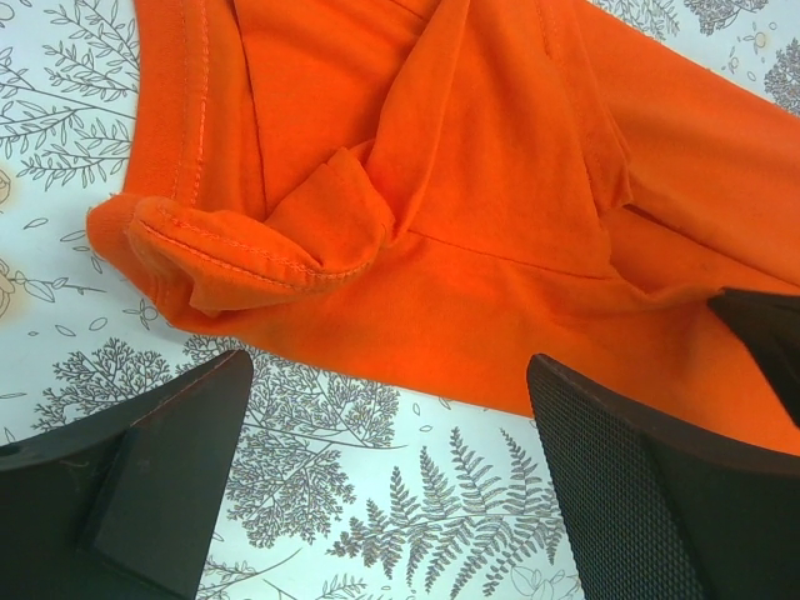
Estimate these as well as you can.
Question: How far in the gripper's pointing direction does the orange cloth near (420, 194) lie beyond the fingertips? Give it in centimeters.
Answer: 7.7cm

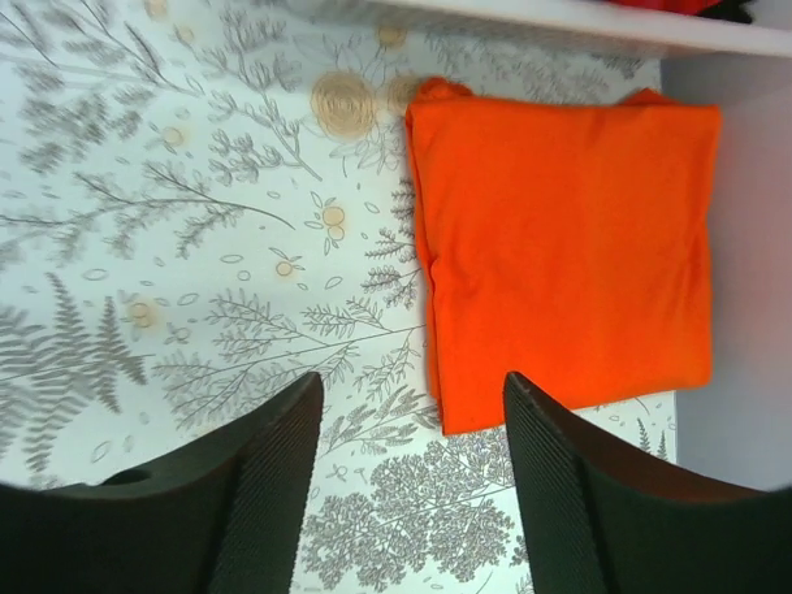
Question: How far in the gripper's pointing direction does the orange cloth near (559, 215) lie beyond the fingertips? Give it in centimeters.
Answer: 17.7cm

